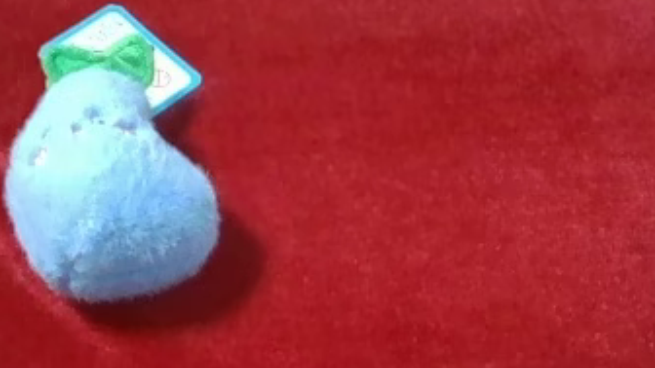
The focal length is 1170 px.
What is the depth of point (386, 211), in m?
0.429
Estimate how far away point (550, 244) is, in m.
0.415
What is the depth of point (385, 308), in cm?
40.0
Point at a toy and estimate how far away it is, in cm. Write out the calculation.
Pixel: (110, 199)
Edges: (26, 253), (171, 144)
Size in pixels = sqrt((171 - 26)^2 + (253 - 144)^2) = 181 px
True size: about 5.9 cm
Distance from the camera = focal length * true size / size in pixels = 1170 * 5.9 / 181 = 38.1 cm
